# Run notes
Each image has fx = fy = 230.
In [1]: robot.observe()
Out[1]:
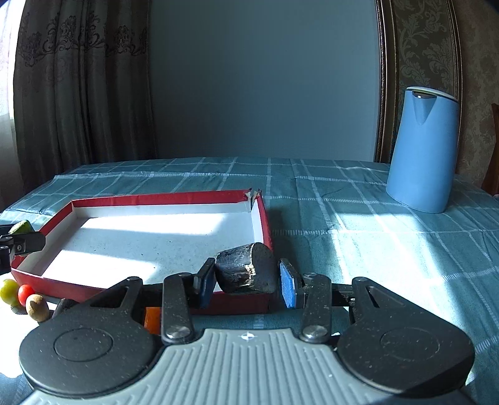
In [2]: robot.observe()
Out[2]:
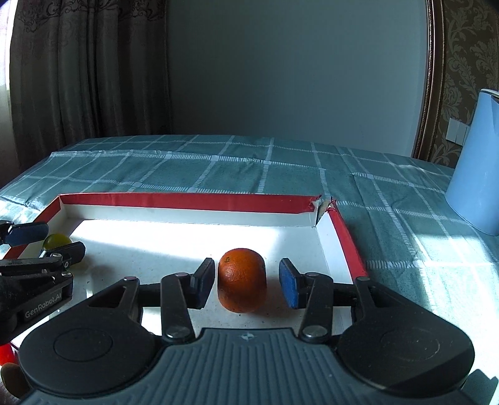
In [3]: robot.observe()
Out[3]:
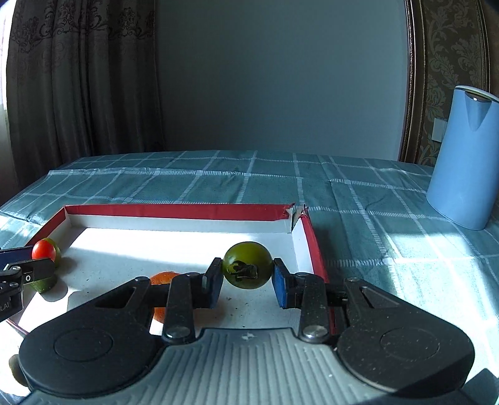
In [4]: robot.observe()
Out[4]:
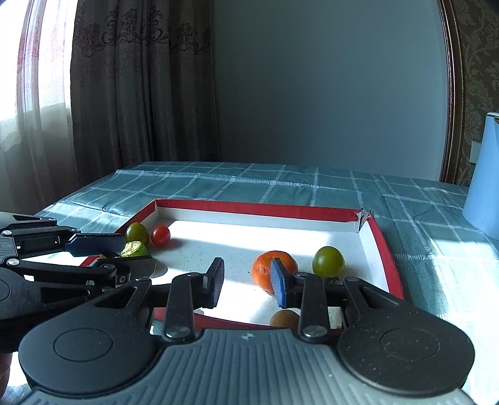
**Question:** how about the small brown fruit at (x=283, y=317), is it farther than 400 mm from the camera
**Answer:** Nope

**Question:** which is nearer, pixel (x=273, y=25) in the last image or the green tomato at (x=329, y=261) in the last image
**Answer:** green tomato at (x=329, y=261) in the last image

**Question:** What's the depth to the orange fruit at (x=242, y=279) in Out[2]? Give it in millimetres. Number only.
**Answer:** 121

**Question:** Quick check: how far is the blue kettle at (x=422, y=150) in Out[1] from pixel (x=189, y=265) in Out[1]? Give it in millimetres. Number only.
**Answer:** 421

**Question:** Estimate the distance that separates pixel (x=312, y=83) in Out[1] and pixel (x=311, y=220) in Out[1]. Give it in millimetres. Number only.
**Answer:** 848

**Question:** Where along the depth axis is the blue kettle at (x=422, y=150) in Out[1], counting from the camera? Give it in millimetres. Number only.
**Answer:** 323

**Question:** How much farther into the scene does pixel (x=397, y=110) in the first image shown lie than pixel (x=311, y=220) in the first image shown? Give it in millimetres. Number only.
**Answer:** 413

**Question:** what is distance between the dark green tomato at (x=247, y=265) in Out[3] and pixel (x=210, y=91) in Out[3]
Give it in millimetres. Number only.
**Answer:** 1112

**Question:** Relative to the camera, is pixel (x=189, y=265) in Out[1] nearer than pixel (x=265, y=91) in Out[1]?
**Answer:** Yep

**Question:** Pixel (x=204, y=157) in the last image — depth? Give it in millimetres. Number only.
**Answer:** 1363

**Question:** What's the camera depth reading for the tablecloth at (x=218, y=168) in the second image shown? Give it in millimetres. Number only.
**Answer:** 365

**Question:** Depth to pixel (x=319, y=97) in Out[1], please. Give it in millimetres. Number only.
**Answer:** 931

